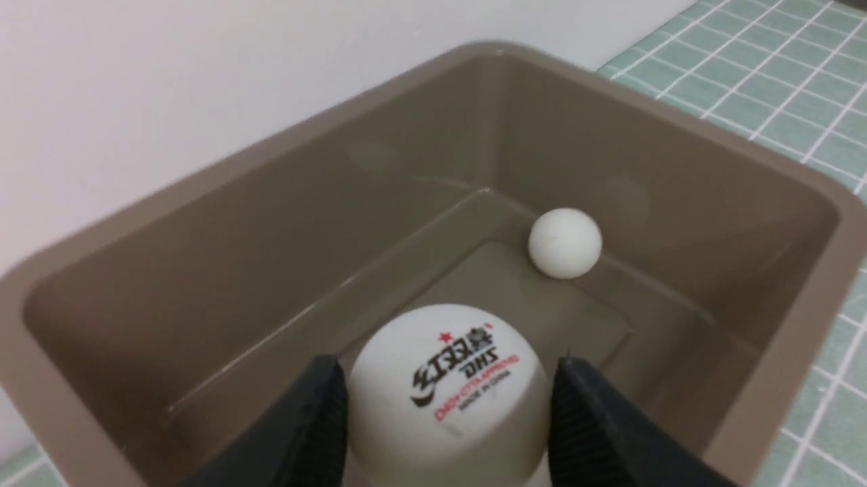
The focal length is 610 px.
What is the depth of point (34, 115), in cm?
21.1
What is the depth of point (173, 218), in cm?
25.8
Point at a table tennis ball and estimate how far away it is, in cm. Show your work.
Location: (564, 244)
Opposite edges: (528, 243), (601, 243)
Size in the image = 601 - 528 = 73 px
Physical size ≈ 4.2 cm
Distance from the camera = focal length * physical size / size in the image = 610 * 4.2 / 73 = 35.1 cm
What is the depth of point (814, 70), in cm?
57.9
